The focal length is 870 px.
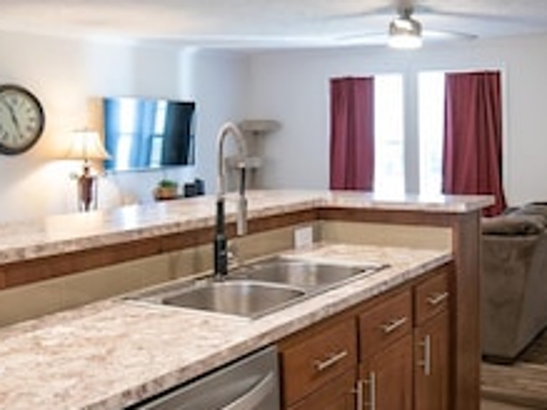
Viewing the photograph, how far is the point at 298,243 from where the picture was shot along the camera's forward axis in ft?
12.0

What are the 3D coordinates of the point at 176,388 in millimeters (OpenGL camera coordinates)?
(-206, -391, -1813)

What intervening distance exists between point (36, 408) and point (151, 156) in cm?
714

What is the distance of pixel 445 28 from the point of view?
305 inches

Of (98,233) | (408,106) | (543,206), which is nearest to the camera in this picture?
(98,233)

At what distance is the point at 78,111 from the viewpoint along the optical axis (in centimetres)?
785

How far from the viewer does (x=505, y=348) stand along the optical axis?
5.13 meters

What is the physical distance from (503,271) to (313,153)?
15.9ft

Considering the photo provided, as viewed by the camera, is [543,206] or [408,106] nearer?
[543,206]

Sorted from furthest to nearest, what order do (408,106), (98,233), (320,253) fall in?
1. (408,106)
2. (320,253)
3. (98,233)

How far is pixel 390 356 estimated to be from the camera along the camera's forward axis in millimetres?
2929

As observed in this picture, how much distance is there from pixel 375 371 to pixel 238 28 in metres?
5.31

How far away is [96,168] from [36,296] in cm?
565

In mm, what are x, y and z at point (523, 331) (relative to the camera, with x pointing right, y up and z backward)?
(1521, -773, -5211)

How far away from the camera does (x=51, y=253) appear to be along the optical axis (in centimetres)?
234

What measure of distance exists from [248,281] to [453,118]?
6372 mm

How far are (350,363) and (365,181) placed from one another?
22.6 ft

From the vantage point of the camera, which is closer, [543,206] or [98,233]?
[98,233]

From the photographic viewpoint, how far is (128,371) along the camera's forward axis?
1.79m

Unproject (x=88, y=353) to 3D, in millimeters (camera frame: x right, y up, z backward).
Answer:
(-416, -338, -1939)

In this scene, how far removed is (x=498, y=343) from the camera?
516 cm

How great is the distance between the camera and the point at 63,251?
93.6 inches

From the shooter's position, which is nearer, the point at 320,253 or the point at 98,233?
the point at 98,233
